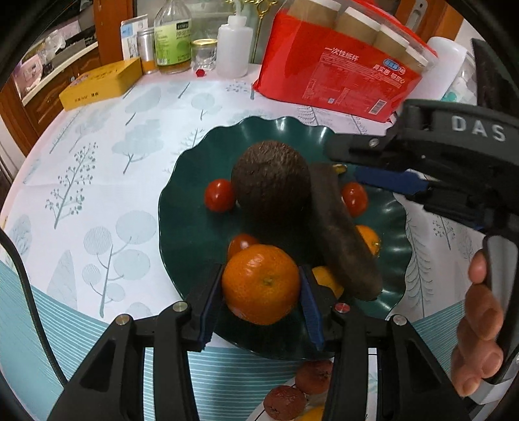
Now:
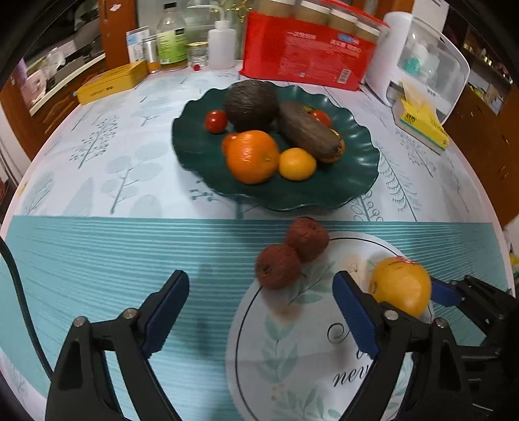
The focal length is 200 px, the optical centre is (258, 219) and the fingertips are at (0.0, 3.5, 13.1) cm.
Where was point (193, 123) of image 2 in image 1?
[188, 192]
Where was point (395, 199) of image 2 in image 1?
[411, 296]
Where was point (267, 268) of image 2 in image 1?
[275, 411]
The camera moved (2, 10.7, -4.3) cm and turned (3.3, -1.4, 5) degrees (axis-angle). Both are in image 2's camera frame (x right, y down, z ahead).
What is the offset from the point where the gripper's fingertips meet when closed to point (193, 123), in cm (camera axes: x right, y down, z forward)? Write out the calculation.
Match in image 1: (188, 192)
Lens distortion: too large to triangulate
Estimated depth ~ 20.7 cm
Right of the camera ~ -7.7 cm
Down from the camera ~ -11.3 cm
From the fingertips = (right, down, depth) - fingertips = (-7.7, -11.3, 20.7) - (0.0, 3.5, 13.1) = (-7.7, -14.8, 7.6) cm
Is that point where the fingertips would close? no
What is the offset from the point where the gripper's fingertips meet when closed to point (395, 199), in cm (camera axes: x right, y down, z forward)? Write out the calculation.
Match in image 1: (411, 296)
Lens distortion: too large to triangulate
Estimated depth ~ 19.9 cm
Right of the camera ~ 16.6 cm
Down from the camera ~ -2.5 cm
From the fingertips = (right, down, depth) - fingertips = (16.6, -2.5, 19.9) - (0.0, 3.5, 13.1) = (16.6, -6.0, 6.8) cm
Is that point where the fingertips would close? no
